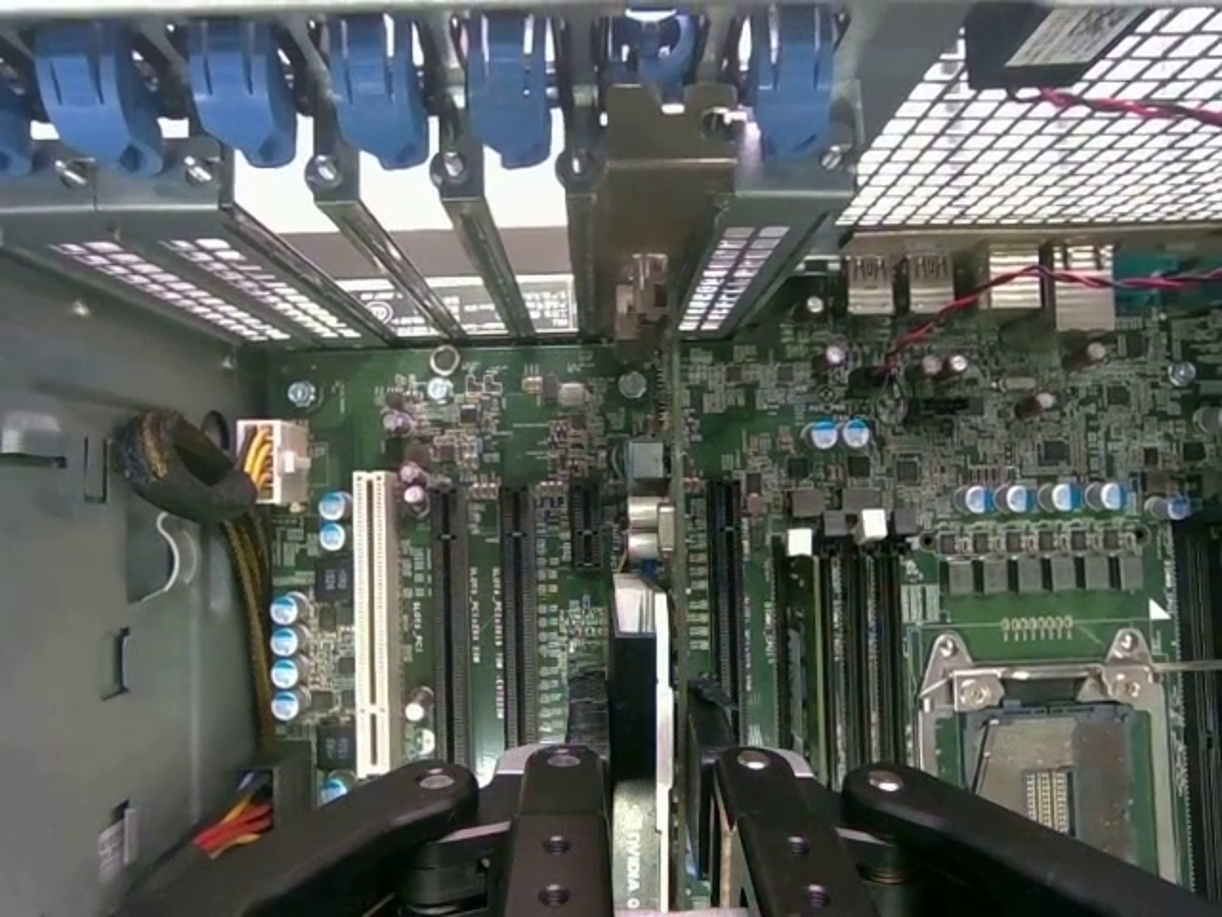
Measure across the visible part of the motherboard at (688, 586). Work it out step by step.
Physical size ≈ 27.4 cm
Endpoints: (278, 592), (1183, 579)
Size in the image = √((1183 - 278)² + (592 - 579)²) = 905 px
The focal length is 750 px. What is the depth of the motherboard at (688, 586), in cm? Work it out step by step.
Depth = focal length · physical size / size in the image = 750 · 27.4 / 905 = 22.7 cm
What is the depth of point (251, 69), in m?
0.106
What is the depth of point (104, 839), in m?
0.159
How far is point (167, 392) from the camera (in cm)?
18.6
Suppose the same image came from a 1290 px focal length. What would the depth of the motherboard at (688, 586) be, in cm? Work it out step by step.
Depth = focal length · physical size / size in the image = 1290 · 27.4 / 905 = 39.1 cm
